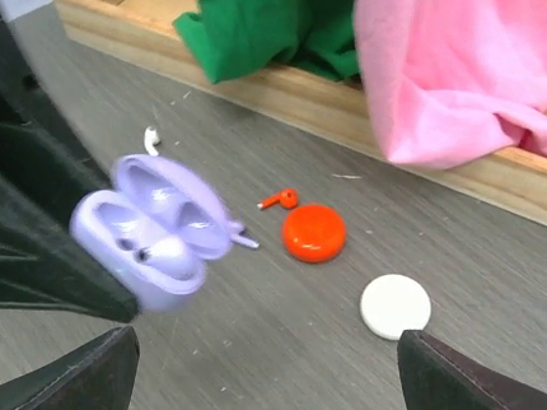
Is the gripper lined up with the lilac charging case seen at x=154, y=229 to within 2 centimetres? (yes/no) no
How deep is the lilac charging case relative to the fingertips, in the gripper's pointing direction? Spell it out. four centimetres
